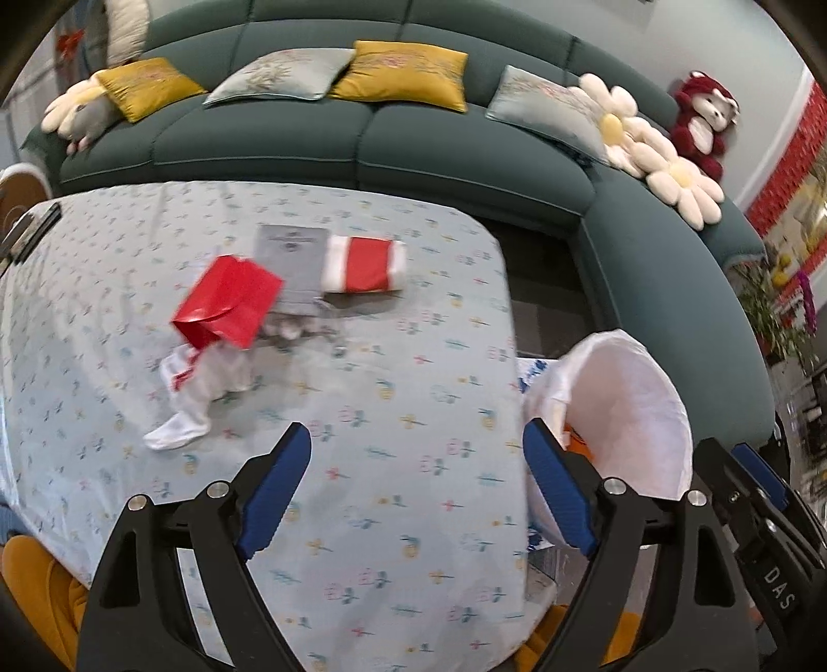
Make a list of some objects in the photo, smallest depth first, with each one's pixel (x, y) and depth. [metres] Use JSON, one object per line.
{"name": "white sock", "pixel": [193, 379], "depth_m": 0.200}
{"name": "red paper packet", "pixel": [230, 302], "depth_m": 0.221}
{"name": "red and white package", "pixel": [353, 264], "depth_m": 0.312}
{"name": "white trash bin", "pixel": [633, 423], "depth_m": 0.378}
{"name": "yellow pillow", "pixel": [378, 71], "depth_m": 0.749}
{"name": "light gray pillow", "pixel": [522, 99], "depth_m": 0.804}

